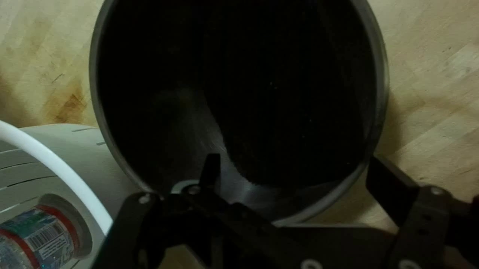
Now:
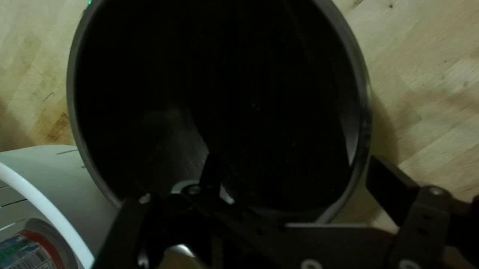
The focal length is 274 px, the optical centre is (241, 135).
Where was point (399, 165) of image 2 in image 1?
[402, 148]
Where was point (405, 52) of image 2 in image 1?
[411, 39]
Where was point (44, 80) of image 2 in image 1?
[53, 62]
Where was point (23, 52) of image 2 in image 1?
[32, 33]
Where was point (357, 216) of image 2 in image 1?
[360, 197]
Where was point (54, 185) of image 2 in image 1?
[75, 158]
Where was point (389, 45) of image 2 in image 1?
[397, 31]
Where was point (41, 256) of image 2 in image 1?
[58, 228]
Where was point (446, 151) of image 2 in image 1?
[447, 135]
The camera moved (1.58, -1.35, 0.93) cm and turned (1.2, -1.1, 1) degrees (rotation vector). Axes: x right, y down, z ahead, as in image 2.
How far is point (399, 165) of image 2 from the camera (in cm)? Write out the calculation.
In image 1: (402, 148)
Lens distortion: small
Without the rotation = (402, 148) rotated by (-1.2, 1.1, -1) degrees = (410, 151)
Disparity in y = 151 - 165 = -14 px
Pixels from centre = 151 - 135 = 16 px
Depth = (focal length · move down - pixels from centre · move ahead) / disparity = (274 · (-1.35) - 16 · 0.93) / (-14) = (-369.9 - 14.88) / (-14) = -384.78 / (-14) = 27.5 cm
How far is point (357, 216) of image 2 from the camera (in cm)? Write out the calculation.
In image 1: (360, 197)
Lens distortion: small
Without the rotation = (360, 197) rotated by (-1.2, 1.1, -1) degrees = (368, 201)
Disparity in y = 201 - 216 = -15 px
Pixels from centre = 201 - 135 = 66 px
Depth = (focal length · move down - pixels from centre · move ahead) / disparity = (274 · (-1.35) - 66 · 0.93) / (-15) = (-369.9 - 61.38) / (-15) = -431.28 / (-15) = 28.8 cm
